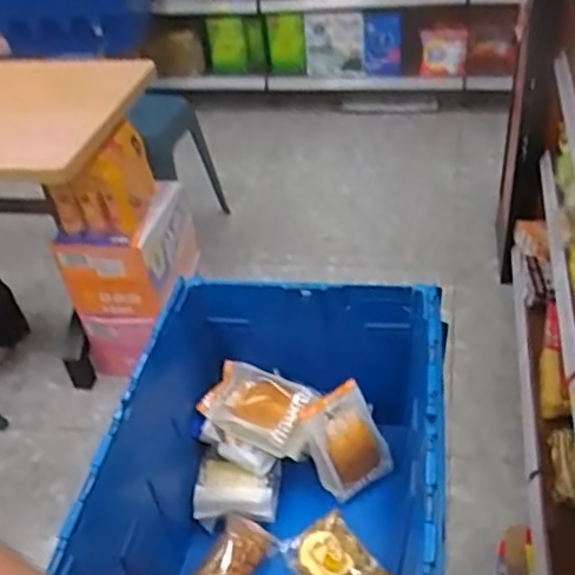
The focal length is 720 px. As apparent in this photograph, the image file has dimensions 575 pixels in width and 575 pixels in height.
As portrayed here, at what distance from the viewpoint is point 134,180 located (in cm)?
177.8

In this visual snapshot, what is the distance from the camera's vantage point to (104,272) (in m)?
1.78

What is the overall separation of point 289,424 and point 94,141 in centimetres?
97.0

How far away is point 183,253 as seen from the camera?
182.7cm

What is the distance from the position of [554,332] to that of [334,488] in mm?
773

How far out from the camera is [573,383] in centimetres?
125.6

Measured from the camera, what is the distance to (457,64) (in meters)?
2.79

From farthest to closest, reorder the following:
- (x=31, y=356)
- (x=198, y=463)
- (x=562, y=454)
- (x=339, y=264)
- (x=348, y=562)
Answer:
1. (x=339, y=264)
2. (x=31, y=356)
3. (x=562, y=454)
4. (x=198, y=463)
5. (x=348, y=562)

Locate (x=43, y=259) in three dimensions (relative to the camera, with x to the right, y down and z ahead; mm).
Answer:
(-749, -80, 2291)

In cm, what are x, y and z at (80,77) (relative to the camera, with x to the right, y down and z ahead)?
(-51.7, -52.5, 189.7)

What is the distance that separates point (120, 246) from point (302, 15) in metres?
1.47

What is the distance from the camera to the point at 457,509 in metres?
1.53

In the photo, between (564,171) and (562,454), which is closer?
(562,454)

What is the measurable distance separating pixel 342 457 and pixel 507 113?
1854mm

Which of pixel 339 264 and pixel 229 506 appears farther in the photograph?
pixel 339 264

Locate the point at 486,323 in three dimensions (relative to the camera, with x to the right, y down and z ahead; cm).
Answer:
(56.0, 10.3, 199.5)

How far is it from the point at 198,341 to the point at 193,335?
0.47 inches

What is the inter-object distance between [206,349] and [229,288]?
10.9 cm

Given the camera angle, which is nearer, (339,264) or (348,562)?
(348,562)

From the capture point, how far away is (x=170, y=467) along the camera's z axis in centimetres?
108.4

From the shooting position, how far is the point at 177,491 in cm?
107.6

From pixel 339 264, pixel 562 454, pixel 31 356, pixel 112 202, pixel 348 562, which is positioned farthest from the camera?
pixel 339 264

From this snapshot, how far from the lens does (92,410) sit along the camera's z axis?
1.87 meters
